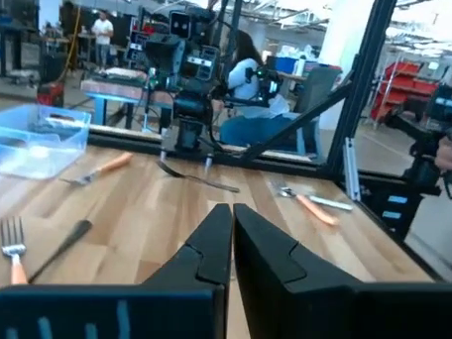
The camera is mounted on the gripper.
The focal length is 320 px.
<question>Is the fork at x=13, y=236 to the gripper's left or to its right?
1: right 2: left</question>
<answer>2</answer>
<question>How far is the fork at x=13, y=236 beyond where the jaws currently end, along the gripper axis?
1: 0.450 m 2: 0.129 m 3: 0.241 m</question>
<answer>3</answer>
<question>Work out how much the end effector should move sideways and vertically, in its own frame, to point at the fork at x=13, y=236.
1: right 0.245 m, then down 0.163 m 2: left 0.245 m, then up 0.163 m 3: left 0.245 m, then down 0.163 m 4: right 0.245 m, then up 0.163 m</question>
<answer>3</answer>
